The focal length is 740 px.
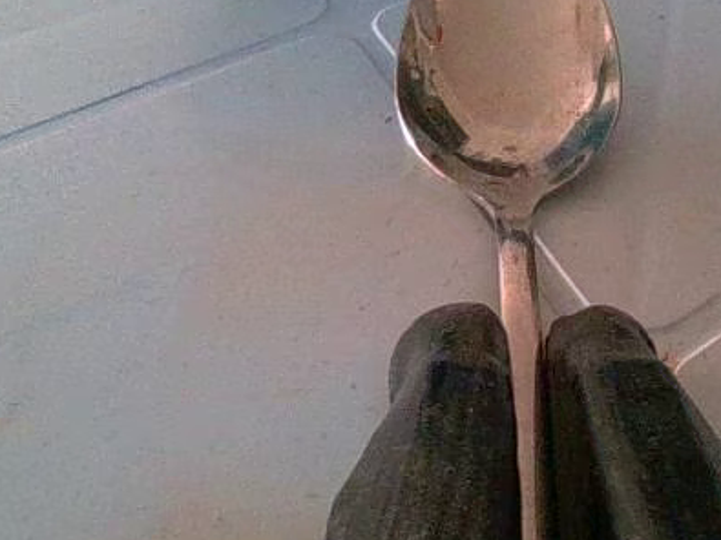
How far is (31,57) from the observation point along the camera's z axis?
0.156 m

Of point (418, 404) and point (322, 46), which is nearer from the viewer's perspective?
point (418, 404)

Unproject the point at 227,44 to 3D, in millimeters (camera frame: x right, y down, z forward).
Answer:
(-26, -45, 153)

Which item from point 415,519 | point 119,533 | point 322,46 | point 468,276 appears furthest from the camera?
point 322,46

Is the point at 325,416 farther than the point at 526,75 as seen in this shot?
No

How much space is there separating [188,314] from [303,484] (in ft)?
0.111

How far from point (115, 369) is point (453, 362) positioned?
51 mm

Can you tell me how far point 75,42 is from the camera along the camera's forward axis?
15.9cm

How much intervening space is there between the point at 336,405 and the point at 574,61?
0.250 feet

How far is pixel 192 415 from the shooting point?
10.1 centimetres

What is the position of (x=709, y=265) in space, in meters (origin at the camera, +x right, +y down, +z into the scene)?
(0.054, -0.001, 0.111)

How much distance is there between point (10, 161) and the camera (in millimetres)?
137

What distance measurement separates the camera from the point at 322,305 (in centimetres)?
11.1

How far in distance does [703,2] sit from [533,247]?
7.5 centimetres

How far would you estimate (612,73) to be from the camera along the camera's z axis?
13.1 centimetres

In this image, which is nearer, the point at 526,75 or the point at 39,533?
the point at 39,533

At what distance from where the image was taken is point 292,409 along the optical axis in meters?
0.100

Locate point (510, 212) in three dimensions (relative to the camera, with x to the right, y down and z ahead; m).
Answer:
(0.025, -0.010, 0.123)

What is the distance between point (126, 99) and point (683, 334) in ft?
0.354

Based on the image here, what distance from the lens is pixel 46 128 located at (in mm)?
142

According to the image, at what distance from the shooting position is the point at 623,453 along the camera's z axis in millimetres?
64

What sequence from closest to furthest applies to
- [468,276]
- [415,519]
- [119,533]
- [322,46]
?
1. [415,519]
2. [119,533]
3. [468,276]
4. [322,46]

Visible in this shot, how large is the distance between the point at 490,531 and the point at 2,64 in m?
0.140
